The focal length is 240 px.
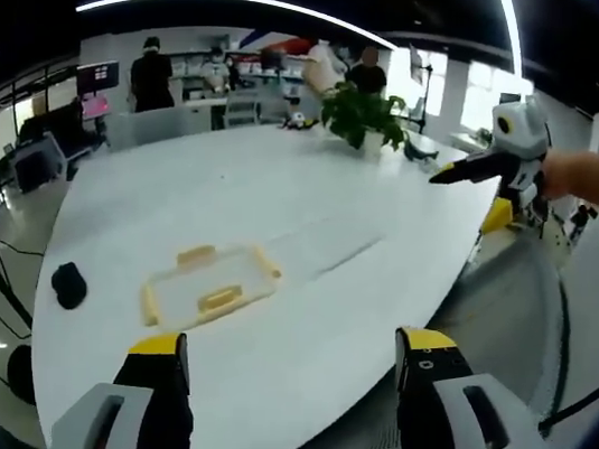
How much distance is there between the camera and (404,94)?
4967mm

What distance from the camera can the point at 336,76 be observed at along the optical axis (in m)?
1.49

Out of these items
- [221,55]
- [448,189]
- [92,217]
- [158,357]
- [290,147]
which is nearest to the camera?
[158,357]

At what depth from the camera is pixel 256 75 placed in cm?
415.5

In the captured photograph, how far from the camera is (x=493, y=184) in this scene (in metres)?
0.95

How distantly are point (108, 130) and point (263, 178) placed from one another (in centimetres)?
88.1

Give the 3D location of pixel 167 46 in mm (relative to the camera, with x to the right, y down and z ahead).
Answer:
(-2392, -3279, 2924)

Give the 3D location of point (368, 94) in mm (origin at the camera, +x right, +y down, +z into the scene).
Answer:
(276, -507, 804)

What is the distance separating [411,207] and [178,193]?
1.963 ft

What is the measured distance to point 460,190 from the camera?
0.75 m

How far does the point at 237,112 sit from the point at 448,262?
9.724ft

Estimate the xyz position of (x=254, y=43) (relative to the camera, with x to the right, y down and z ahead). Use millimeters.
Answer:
(-909, -3824, 3872)

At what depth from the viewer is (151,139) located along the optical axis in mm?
928

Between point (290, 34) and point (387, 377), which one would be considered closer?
point (387, 377)

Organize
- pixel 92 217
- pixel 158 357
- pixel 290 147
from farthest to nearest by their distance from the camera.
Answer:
pixel 290 147
pixel 92 217
pixel 158 357

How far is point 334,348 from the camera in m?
0.26

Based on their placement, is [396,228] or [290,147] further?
[290,147]

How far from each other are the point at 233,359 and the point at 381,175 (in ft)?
2.30

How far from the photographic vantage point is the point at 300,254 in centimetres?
39.3

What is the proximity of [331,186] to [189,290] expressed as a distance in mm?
451

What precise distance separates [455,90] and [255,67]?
463.3 centimetres

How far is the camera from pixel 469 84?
3.75 m

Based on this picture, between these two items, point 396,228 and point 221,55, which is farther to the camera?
point 221,55
